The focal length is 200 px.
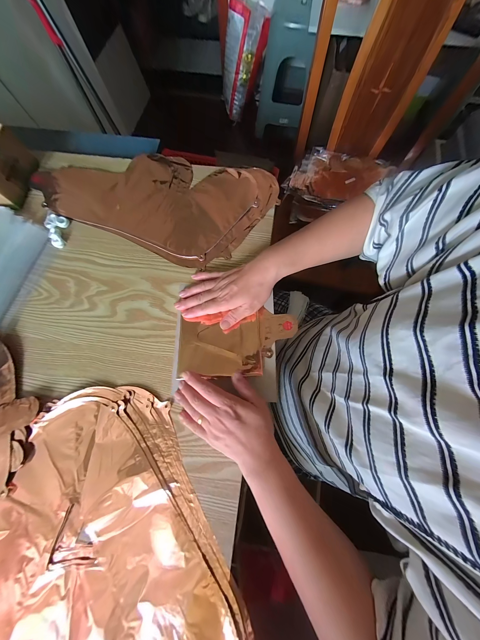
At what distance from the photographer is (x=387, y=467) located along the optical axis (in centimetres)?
18.4

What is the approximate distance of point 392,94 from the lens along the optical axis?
2.081 feet

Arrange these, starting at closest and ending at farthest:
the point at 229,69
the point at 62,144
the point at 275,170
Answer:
the point at 62,144, the point at 275,170, the point at 229,69

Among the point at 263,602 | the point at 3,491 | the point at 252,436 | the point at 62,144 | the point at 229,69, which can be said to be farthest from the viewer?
the point at 229,69

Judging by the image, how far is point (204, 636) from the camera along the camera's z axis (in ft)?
0.81

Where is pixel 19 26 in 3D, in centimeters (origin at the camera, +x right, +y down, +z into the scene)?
(-70.2, -93.3, 64.8)

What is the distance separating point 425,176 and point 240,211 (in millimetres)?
277

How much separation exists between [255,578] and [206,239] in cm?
91.1

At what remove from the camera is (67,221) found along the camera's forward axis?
1.316 ft

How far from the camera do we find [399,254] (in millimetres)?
269

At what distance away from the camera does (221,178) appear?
0.42 meters

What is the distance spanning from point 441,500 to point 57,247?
613 millimetres

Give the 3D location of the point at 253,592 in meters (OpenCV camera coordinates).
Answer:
(0.036, 0.736, 0.550)

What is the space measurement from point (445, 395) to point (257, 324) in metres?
0.23

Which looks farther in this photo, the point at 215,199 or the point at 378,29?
the point at 378,29

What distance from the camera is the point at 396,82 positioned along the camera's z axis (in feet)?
2.00

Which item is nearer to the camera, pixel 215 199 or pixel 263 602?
pixel 215 199

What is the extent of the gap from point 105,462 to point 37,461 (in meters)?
0.10

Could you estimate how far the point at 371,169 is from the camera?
708mm

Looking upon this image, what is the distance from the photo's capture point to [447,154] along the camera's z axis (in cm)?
127.0

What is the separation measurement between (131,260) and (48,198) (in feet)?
0.80

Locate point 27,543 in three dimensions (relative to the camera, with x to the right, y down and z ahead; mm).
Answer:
(-291, 307, 280)
